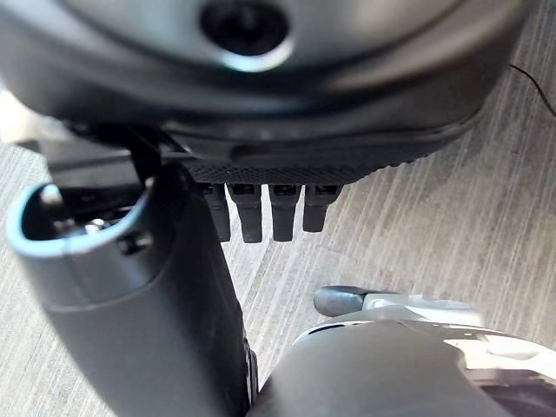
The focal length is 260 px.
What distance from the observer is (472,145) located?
619mm

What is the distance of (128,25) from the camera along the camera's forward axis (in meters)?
0.04

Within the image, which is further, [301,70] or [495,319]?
[495,319]

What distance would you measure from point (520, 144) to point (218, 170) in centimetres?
79.3

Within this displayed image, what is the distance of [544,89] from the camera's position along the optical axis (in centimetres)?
61.5

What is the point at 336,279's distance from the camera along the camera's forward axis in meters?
0.60

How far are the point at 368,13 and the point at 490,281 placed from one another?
700mm

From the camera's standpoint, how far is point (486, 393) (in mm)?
88

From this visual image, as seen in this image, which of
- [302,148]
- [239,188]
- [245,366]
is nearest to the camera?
[302,148]

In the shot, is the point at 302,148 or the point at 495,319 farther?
the point at 495,319

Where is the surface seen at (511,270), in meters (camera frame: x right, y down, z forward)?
(0.497, 0.112, 0.557)

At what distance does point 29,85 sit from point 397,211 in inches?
25.80

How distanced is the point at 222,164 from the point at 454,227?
2.178 feet

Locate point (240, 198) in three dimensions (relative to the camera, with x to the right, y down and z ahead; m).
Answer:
(-0.019, -0.010, 0.136)

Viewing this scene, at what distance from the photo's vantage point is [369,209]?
0.62 metres

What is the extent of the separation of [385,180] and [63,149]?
660 mm

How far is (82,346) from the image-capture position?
0.05 m

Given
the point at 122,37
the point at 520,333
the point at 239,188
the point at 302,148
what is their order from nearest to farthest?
the point at 122,37, the point at 302,148, the point at 239,188, the point at 520,333

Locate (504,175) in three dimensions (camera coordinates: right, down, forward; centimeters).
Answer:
(51.4, -9.5, 59.5)

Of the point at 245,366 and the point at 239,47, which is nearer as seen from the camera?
the point at 239,47

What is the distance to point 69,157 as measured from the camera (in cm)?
5.0

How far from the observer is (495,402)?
81 mm

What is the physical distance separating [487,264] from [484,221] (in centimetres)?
9.5
